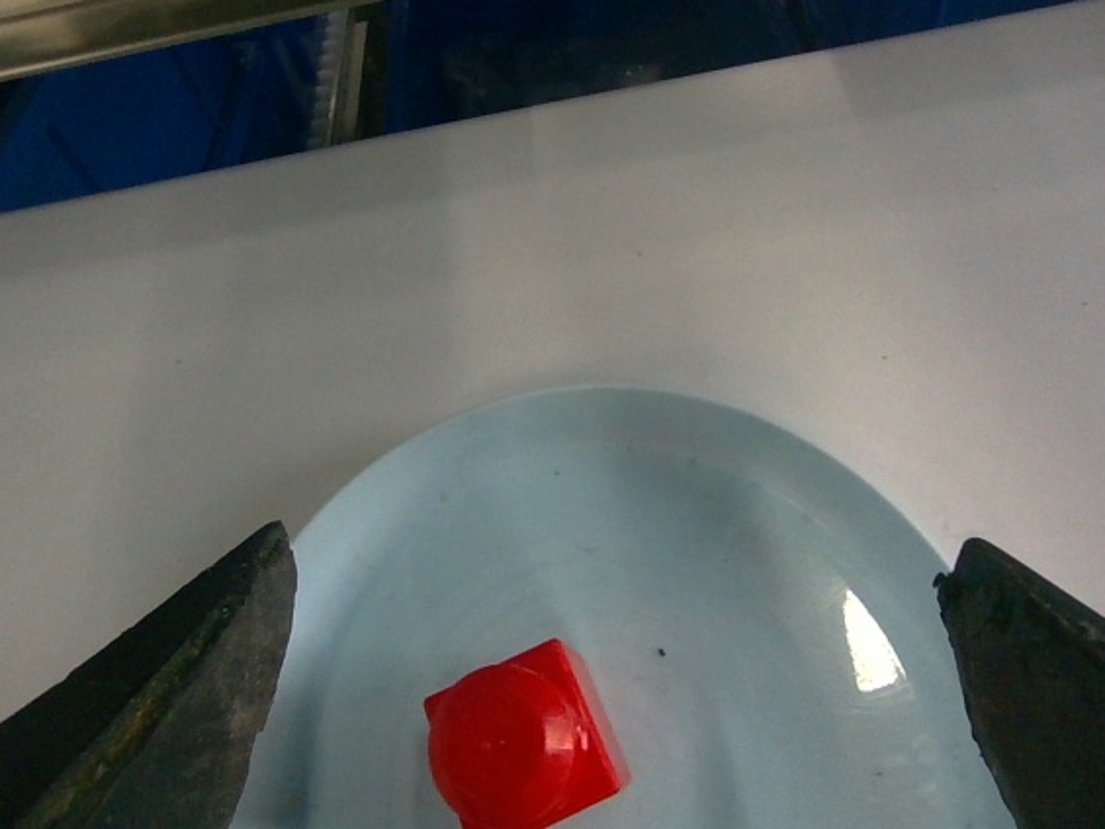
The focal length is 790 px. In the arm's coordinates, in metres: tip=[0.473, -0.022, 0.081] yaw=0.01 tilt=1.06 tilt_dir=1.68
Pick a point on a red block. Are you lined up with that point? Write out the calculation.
Red block: at (517, 740)
Where the gripper would land if lowered vertically: (654, 679)
Error right in the image ≈ -0.027 m
Error up in the image ≈ -0.015 m
Image right, in the arm's axes = (cos(yaw), sin(yaw)) = (cos(0.01), sin(0.01)) = (1.000, 0.010)
Image up, in the arm's axes = (-sin(yaw), cos(yaw)) = (-0.010, 1.000)
Move = error right * image right + error up * image up = -0.027 * (1.000, 0.010) + (-0.015) * (-0.010, 1.000) = (-0.027, -0.015) m
New position = tip + move = (0.473, -0.022) + (-0.027, -0.015) = (0.446, -0.037) m
Length of the move = sqrt((-0.027)^2 + (-0.015)^2) = 0.031 m
Lined up (within 0.02 m)? 0.031 >= 0.02, so no
